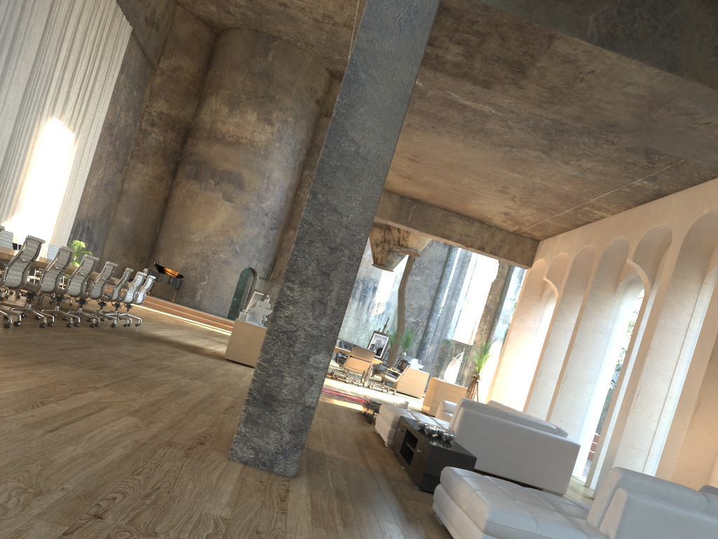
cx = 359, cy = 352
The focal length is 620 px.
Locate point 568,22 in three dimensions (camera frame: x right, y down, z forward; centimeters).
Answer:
(136, -214, 399)

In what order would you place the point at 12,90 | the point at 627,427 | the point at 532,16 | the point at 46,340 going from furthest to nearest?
1. the point at 12,90
2. the point at 627,427
3. the point at 46,340
4. the point at 532,16

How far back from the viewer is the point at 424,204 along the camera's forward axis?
11.7m

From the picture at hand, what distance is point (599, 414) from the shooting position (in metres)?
32.8

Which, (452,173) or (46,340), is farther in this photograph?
(452,173)

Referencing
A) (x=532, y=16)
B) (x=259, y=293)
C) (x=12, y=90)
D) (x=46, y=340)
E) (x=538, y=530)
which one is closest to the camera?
(x=538, y=530)

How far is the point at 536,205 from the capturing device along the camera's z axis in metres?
9.77

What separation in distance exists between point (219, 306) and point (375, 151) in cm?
2165

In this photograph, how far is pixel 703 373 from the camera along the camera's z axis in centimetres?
606

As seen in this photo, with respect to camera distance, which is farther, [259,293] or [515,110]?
[259,293]

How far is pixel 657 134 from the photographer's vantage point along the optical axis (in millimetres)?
4964

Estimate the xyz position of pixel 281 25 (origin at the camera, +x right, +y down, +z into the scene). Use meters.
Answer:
(-2.93, -12.36, 23.29)

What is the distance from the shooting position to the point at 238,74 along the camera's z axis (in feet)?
80.1

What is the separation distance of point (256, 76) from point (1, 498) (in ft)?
82.0

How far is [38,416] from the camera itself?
3561 mm

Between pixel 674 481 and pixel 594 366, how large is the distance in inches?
130

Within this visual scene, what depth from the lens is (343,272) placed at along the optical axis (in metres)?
3.93

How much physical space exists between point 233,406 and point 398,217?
6.69 metres

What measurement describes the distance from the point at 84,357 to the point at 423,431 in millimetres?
3487

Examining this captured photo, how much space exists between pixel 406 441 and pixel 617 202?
201 inches

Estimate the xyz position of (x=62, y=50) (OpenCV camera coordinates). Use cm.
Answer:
(-785, -799, 1629)

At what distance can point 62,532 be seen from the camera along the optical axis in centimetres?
218
